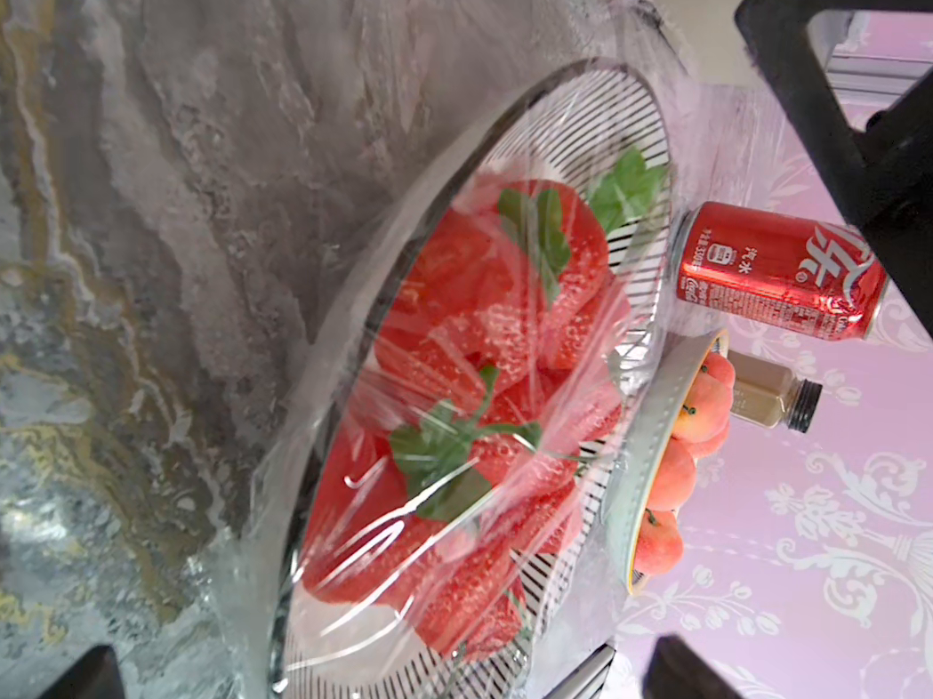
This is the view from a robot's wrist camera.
- Would you disagree or agree that, from the camera's view, the red can at (794, 274) is not on the gripper's left?
- Agree.
- If I draw an arrow from the gripper to the red can at (794, 274), does it point left or right?
- Right.
